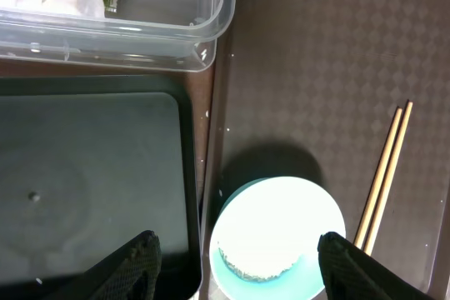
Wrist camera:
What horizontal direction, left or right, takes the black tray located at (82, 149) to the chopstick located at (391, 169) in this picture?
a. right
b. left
a

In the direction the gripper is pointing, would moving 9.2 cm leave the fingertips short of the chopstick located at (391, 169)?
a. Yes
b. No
a

